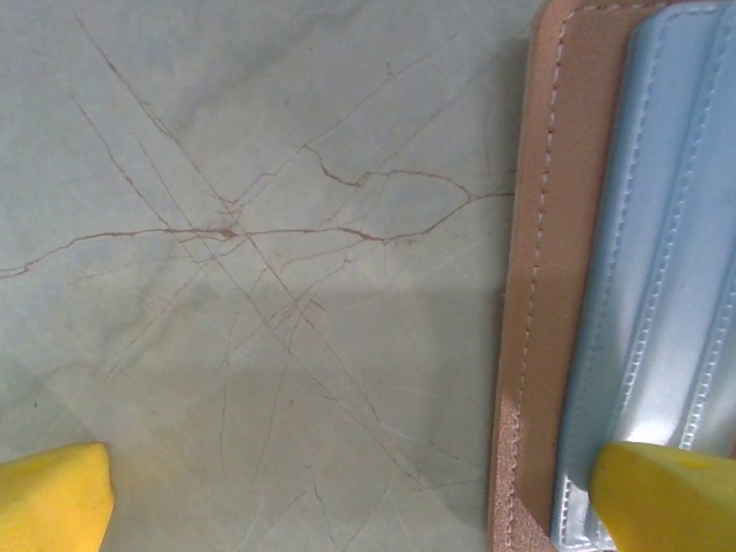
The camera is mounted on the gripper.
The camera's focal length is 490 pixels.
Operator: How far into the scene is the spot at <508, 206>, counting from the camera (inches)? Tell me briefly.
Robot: The camera sees the spot at <508, 206> at a depth of 3 inches.
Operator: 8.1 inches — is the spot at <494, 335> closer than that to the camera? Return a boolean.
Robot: True
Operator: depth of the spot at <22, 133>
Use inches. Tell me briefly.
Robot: From the viewpoint of this photo, the spot at <22, 133> is 3 inches away.
